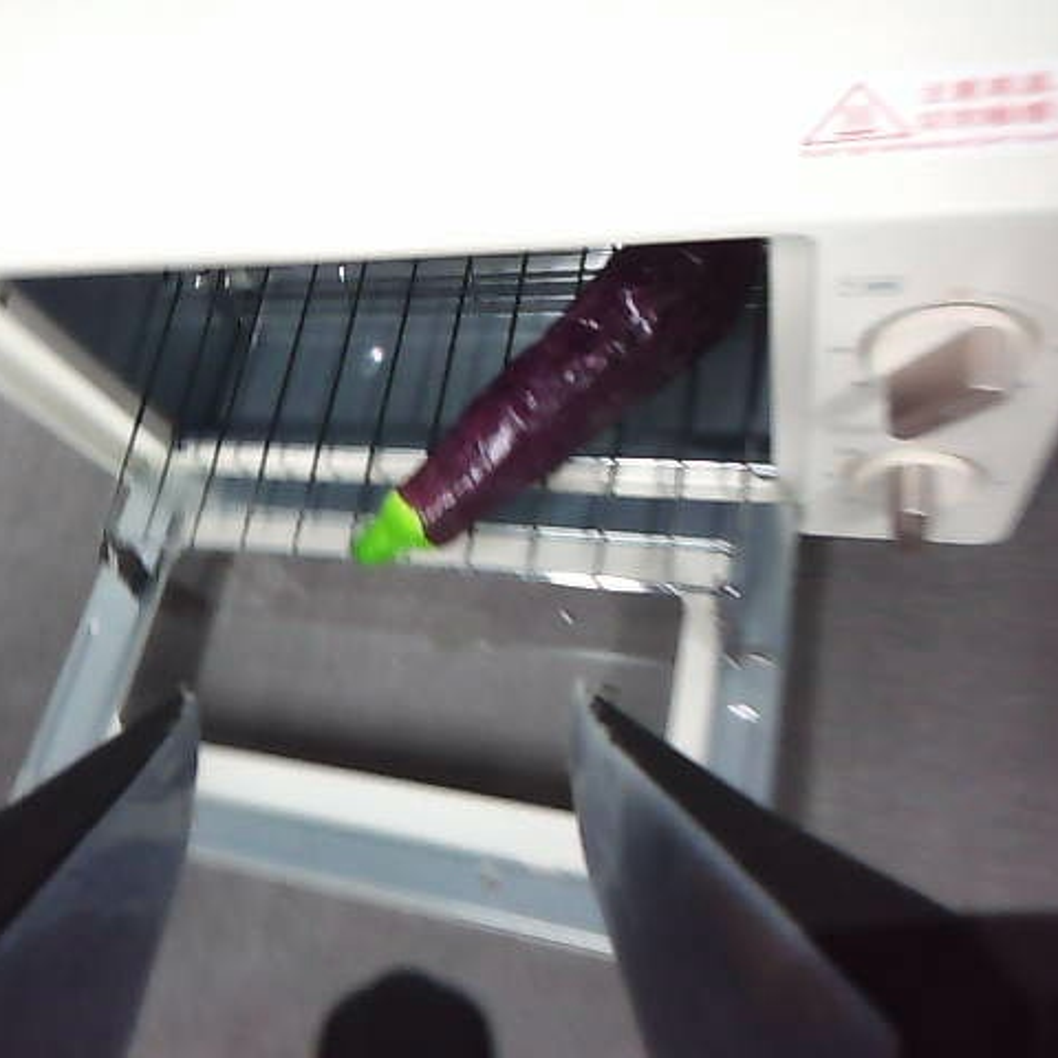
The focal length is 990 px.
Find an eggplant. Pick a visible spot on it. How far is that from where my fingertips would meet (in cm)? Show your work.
Where the fingertips would meet: pixel (391, 717), depth: about 13.4 cm
Eggplant: pixel (569, 397), depth: about 32.5 cm
Forward = object depth - fingertip depth = 32.5 - 13.4 = 19.1 cm
Right of the fingertips: about 5.8 cm
Down from the fingertips: about -6.8 cm
Total distance = sqrt(forward^2 + right^2 + down^2) = sqrt(19.1^2 + 5.8^2 + (-6.8)^2) = 21.1 cm
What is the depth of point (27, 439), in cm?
55.6
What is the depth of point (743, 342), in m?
0.36
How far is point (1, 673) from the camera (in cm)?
49.6
